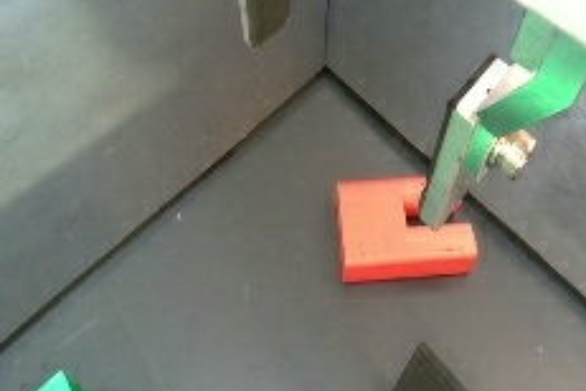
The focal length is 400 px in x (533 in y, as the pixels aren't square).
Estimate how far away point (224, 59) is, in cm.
35.3
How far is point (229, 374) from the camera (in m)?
0.276
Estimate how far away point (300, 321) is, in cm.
29.4
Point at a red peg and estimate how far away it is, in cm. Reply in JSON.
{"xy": [407, 234], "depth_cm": 30.1}
